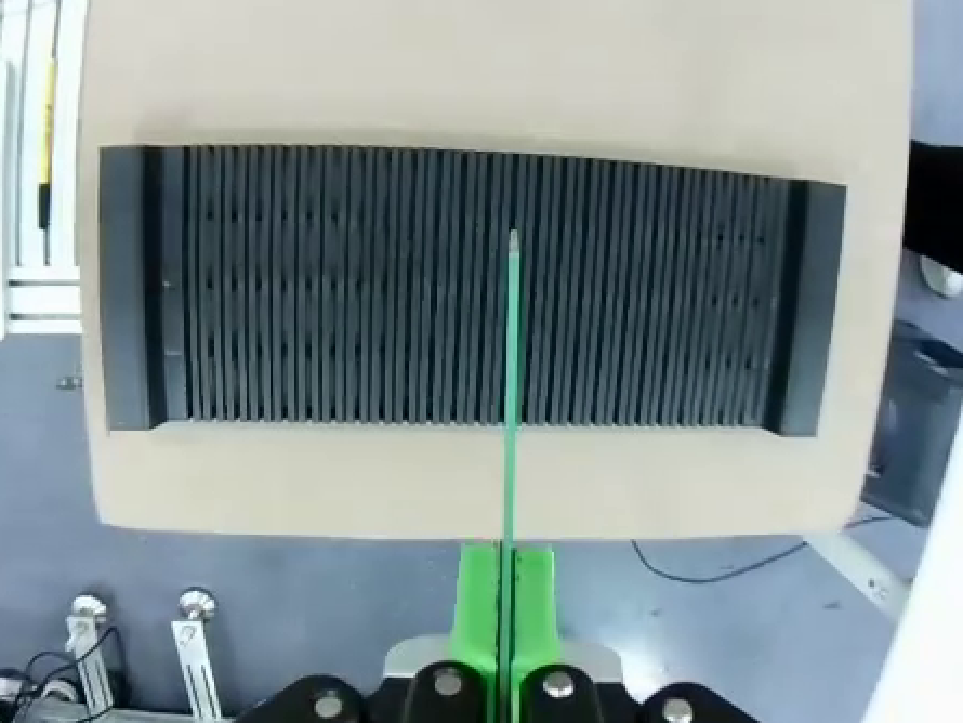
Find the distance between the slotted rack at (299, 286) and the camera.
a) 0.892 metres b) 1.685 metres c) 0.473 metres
c)
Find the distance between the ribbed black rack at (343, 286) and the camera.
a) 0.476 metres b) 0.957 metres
a)
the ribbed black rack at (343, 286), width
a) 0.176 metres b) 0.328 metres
a)
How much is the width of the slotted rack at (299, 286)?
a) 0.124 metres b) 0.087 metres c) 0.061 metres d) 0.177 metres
d)
